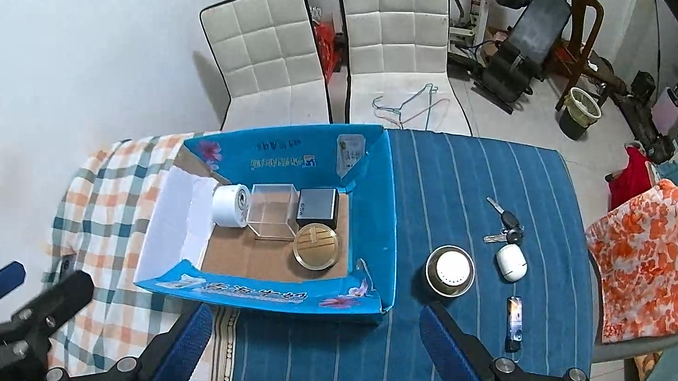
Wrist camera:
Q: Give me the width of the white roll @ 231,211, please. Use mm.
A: About 57 millimeters across.
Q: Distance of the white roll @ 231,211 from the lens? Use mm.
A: 402 millimeters from the camera.
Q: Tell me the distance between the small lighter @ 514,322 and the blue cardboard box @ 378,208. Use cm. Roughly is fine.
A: Looks like 26 centimeters.
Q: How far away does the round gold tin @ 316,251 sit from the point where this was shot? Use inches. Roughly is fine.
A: It's 15 inches away.
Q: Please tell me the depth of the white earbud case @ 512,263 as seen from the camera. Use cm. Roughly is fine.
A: Maybe 34 centimeters.
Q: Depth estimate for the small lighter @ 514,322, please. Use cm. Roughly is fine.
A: I'd estimate 32 centimeters.
